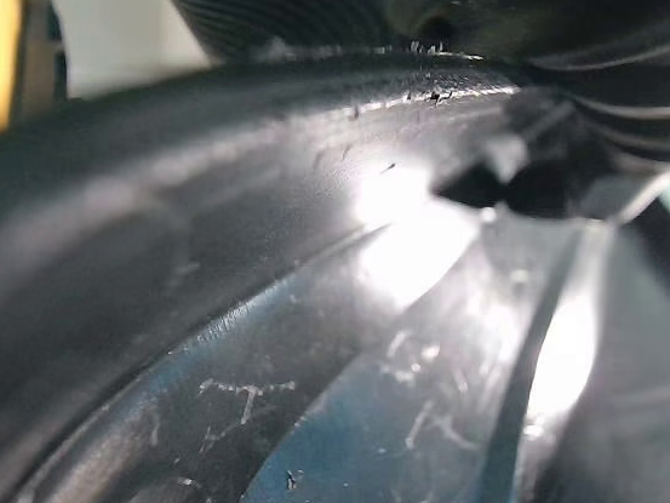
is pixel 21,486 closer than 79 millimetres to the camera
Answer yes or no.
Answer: Yes.
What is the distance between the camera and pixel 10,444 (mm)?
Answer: 40 millimetres.
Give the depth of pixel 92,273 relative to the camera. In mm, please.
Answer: 56 millimetres.
